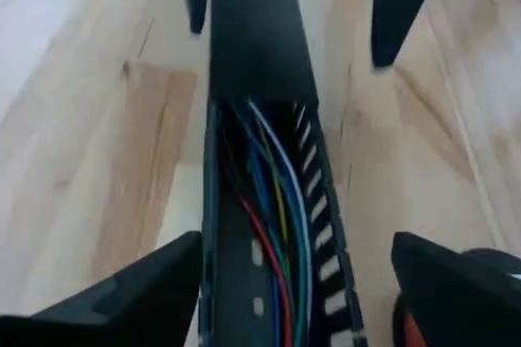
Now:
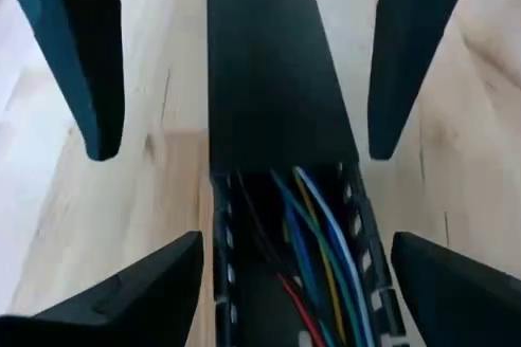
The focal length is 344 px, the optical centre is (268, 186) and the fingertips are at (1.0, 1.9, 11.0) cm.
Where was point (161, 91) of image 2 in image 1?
[143, 32]
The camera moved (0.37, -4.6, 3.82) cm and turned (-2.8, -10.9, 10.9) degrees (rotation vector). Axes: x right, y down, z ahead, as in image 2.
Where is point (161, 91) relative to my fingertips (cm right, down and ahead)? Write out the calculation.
In image 1: (143, 32)
Lens distortion: small
Corrected for the turn = (143, 32) rotated by (2.8, 10.9, -10.9) degrees = (184, 40)
Parallax in y = 40 - 91 = -51 px
Pixels from centre = 40 - 186 = -146 px
Depth = (focal length × move down - pixels from centre × move ahead) / parallax = (344 × (-4.6) - (-146) × 3.82) / (-51) = (-1582.4 - (-557.72)) / (-51) = -1024.68 / (-51) = 20.1 cm
Right of the camera = (x - centre x) × depth / focal length = (161 - 268) × 20.1 / 344 = -6.3 cm
Down from the camera = (y - centre y) × depth / focal length = (91 - 186) × 20.1 / 344 = -5.6 cm
From the fingertips = (right, down, depth) - fingertips = (-6.3, -5.6, 20.1) - (1.0, 1.9, 11.0) = (-7.3, -7.5, 9.1) cm
Between the fingers? no
